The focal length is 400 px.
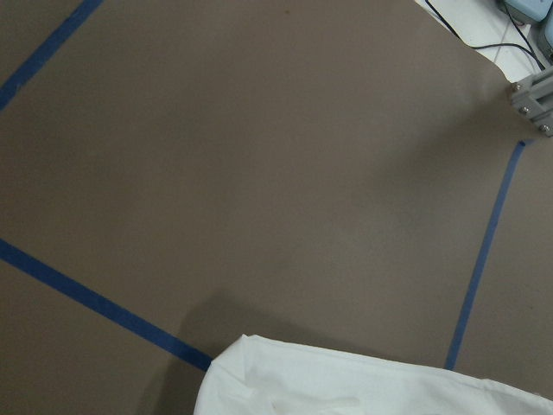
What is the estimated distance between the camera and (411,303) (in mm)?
342

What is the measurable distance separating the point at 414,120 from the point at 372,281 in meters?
0.161

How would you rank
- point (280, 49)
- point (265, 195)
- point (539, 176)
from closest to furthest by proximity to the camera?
point (265, 195) → point (280, 49) → point (539, 176)

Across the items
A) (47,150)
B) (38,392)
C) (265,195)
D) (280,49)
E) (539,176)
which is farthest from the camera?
(539,176)

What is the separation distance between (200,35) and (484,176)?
0.984ft

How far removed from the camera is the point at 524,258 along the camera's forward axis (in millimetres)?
400

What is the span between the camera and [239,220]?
301 millimetres

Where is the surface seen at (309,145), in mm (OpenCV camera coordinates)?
(27, -54, 335)

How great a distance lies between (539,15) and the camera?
2.042 feet

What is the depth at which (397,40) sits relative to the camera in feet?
1.297

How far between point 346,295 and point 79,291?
0.636ft

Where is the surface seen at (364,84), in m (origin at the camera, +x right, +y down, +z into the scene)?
(0.080, -0.115, 0.368)

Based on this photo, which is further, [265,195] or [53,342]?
[265,195]

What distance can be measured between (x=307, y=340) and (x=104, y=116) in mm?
218

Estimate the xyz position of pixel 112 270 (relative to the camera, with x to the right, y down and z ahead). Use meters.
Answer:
(-0.108, 0.040, 0.264)

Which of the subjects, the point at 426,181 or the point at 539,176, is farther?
the point at 539,176

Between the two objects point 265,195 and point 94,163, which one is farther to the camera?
point 265,195

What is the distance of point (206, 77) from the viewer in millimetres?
314

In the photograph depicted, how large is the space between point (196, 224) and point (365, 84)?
204 mm

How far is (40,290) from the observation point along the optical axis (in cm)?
24.7

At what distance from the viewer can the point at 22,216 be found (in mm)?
251

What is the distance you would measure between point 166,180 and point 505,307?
329 millimetres

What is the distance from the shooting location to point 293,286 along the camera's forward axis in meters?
0.307
